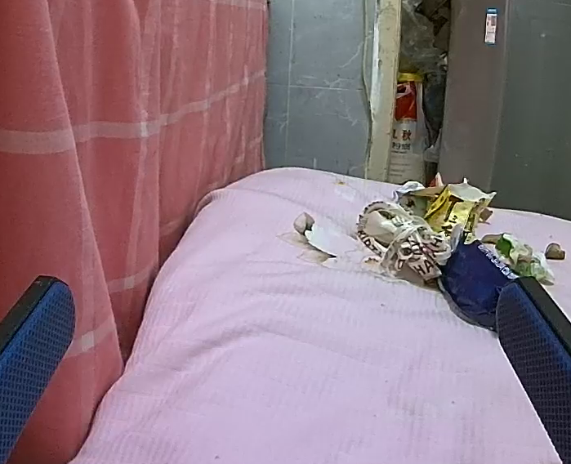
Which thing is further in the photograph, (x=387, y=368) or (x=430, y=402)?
(x=387, y=368)

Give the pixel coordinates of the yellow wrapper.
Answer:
[457,212]

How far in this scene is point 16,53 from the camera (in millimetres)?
166

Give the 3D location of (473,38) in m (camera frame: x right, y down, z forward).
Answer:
(0.584, -0.573, 1.381)

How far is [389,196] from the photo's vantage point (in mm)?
547

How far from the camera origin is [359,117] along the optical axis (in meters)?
0.938

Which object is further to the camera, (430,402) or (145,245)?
(145,245)

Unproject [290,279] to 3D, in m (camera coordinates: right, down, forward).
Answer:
(0.003, 0.033, 0.349)

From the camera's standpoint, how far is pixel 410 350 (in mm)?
297

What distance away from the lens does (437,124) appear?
72.05 inches

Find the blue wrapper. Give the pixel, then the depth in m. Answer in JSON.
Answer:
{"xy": [473, 282], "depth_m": 0.334}

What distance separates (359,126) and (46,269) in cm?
80.9

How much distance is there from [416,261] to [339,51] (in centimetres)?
63.0

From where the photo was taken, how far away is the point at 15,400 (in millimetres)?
84

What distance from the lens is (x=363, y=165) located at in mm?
975

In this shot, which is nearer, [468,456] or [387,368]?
[468,456]

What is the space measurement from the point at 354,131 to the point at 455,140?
79.2cm

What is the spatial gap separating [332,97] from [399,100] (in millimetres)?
948

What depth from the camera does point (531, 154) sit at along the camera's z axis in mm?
1293
